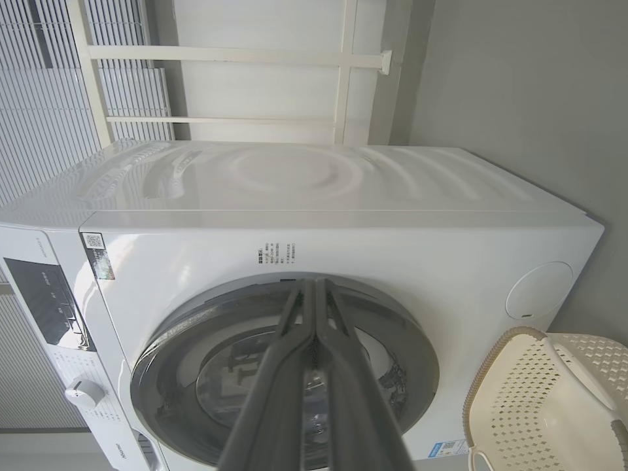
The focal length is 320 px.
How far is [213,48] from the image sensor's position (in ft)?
3.461

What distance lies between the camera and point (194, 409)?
1.648ft

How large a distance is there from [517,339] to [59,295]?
24.83 inches

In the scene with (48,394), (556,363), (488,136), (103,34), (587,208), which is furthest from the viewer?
(48,394)

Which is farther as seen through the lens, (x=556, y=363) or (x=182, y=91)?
(x=182, y=91)

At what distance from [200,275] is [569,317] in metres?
0.567

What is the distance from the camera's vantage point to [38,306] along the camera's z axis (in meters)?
0.414

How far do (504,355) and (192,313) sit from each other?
17.63 inches

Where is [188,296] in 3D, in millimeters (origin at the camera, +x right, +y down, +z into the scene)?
(-164, 80, 405)

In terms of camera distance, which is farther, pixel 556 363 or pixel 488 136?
pixel 488 136

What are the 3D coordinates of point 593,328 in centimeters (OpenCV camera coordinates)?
(41.7, 13.8, 46.6)

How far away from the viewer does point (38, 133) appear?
1288mm

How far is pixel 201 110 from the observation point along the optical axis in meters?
1.220

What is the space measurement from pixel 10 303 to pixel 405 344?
2.125 m

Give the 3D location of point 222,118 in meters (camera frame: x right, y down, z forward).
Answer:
(-0.347, -0.437, 1.224)

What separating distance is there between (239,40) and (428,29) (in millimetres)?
602

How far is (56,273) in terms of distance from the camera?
385mm

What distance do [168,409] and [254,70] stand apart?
1.091 m

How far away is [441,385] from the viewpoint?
0.534 m

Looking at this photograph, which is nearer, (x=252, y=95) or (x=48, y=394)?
(x=252, y=95)

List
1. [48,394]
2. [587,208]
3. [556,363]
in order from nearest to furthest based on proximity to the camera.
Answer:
[556,363], [587,208], [48,394]

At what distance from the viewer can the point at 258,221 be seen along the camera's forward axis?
15.75 inches

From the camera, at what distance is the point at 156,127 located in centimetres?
127.3
